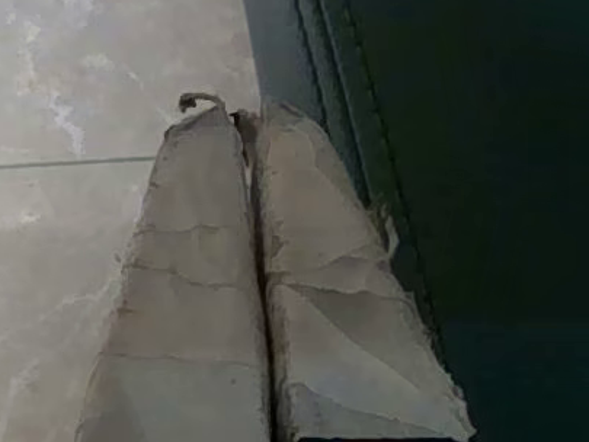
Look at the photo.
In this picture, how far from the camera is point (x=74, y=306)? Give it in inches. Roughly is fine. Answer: 31
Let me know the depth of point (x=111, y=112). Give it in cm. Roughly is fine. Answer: 91
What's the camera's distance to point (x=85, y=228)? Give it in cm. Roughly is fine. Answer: 84
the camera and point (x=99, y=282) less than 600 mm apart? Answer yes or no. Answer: no
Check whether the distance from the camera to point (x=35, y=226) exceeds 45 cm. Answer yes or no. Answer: yes
